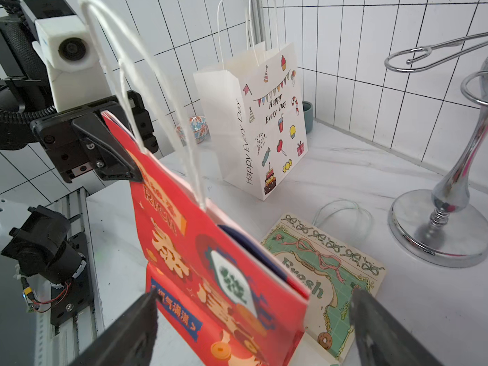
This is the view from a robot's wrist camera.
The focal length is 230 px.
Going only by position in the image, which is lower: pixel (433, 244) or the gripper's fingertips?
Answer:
The gripper's fingertips.
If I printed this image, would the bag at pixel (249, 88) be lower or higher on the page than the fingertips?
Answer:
Higher.
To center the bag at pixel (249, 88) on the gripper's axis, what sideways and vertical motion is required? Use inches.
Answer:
Left: 0.4 inches, up: 1.1 inches.
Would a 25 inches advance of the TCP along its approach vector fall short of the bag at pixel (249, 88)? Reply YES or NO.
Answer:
NO.
